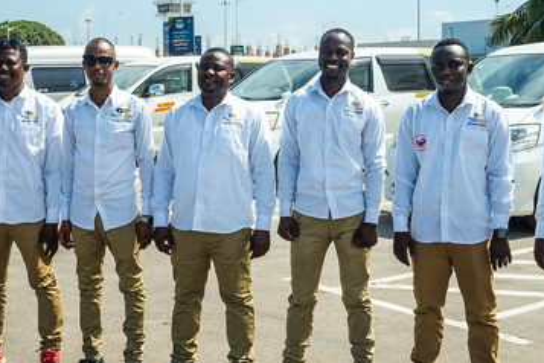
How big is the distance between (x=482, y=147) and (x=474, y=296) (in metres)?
0.78

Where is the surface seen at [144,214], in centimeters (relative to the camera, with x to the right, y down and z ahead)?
(-73, 19, 500)

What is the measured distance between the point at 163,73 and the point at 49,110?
30.8ft

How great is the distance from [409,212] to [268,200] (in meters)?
0.85

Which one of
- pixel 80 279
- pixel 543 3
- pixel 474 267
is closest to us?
pixel 474 267

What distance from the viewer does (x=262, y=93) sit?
1190cm

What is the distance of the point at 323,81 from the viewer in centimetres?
462

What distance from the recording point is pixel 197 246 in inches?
188

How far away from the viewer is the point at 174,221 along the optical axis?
4.87 m

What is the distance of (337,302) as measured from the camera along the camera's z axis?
6443mm

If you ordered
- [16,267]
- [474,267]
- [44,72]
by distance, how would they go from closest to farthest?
[474,267] < [16,267] < [44,72]

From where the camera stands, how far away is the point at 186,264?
484 cm

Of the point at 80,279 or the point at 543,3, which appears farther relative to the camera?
the point at 543,3

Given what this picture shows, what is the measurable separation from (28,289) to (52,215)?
2.26 m

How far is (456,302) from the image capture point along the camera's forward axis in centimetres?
628

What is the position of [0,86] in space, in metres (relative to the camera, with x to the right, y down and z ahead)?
(-1.60, -0.57, 5.23)

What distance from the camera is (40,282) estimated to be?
5.18 m

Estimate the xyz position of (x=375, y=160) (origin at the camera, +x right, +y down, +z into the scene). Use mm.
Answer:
(576, -114, 4624)

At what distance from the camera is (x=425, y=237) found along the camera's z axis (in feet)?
14.2

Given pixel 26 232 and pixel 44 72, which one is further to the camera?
pixel 44 72

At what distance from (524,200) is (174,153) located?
15.1ft

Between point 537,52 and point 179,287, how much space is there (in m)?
6.26

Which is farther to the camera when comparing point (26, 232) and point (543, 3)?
point (543, 3)
